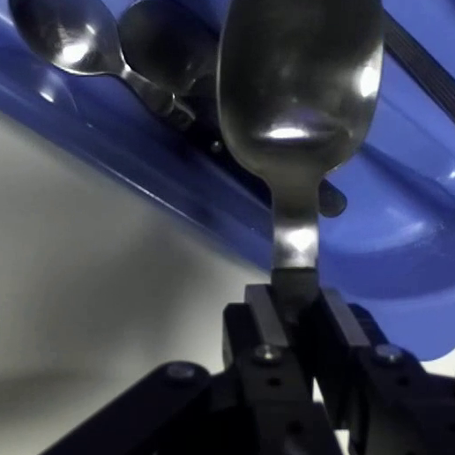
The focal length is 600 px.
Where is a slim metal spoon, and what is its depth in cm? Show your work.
Location: (302, 34)
Endpoints: (220, 117), (367, 129)
Apparent span = √((367 - 220)² + (129 - 117)²) = 147 px
Real span ≈ 3.9 cm
Distance from the camera = focal length × real span / apparent span = 600 × 3.9 / 147 = 15.9 cm
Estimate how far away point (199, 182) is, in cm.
24.2
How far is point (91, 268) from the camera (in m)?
0.28
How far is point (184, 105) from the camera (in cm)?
24.2
